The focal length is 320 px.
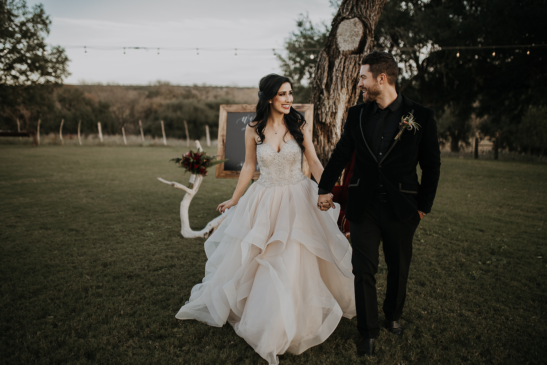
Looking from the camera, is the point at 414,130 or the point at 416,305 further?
the point at 416,305

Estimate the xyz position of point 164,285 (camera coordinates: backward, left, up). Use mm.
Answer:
(-3625, 1239, -1165)

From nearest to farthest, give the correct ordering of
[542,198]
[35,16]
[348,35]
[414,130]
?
[414,130]
[348,35]
[542,198]
[35,16]

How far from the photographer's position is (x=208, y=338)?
8.54 feet

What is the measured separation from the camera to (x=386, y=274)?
13.0ft

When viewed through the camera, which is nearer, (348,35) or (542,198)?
(348,35)

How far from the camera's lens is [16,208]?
23.2 feet

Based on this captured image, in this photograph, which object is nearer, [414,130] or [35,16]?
[414,130]

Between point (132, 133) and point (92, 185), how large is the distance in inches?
1751

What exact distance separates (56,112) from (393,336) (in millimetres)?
46855

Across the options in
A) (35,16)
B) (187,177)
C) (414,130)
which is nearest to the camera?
(414,130)

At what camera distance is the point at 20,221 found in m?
6.11

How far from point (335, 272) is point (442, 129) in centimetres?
3156

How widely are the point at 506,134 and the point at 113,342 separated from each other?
90.2ft

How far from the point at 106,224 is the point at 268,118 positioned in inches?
178

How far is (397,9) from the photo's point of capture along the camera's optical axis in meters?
14.1

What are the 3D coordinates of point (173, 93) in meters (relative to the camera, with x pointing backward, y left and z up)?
(-64.44, 20.24, 17.90)

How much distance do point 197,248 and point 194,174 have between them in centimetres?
123

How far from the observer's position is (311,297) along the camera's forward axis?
2.48 m

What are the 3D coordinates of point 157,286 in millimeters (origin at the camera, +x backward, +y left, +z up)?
(-3578, 1304, -1168)

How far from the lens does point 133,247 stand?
482cm

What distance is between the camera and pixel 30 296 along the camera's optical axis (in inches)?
131

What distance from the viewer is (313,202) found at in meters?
2.91
